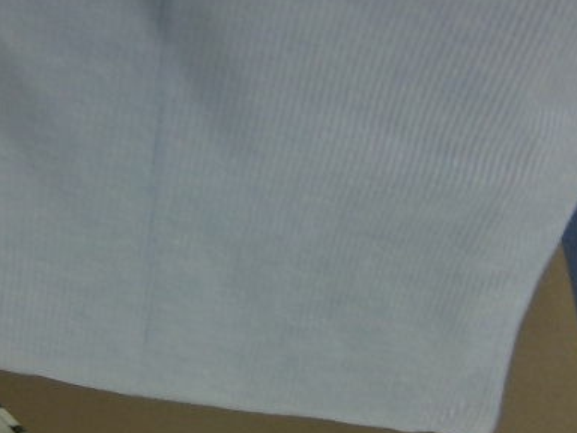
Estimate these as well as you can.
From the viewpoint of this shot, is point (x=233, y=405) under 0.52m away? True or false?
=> true
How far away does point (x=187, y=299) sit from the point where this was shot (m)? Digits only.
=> 0.244
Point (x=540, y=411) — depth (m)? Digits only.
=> 0.284
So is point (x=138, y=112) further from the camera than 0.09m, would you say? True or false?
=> true
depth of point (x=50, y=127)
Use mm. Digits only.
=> 208
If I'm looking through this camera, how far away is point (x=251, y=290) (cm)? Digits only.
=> 24.2
